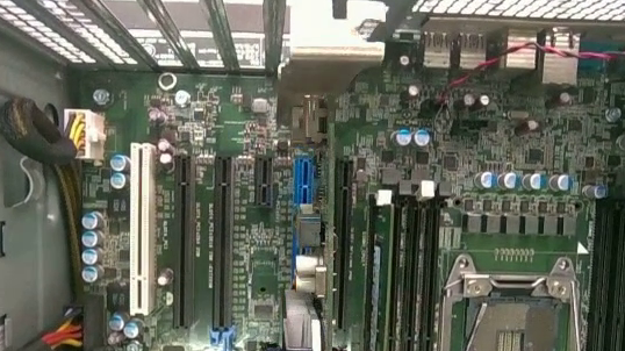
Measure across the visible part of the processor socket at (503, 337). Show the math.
Real span ~ 7.8 cm
Endpoints: (441, 335), (579, 340)
Span in pixels = sqrt((579 - 441)**2 + (340 - 335)**2) = 138 px
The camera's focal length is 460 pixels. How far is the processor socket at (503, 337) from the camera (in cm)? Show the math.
Distance = focal length * real span / span in pixels = 460 * 7.8 / 138 = 26.0 cm
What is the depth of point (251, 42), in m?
0.191
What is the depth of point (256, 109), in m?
0.236
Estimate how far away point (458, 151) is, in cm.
24.2
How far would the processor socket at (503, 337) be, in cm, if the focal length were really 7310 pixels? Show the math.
Distance = focal length * real span / span in pixels = 7310 * 7.8 / 138 = 413.2 cm
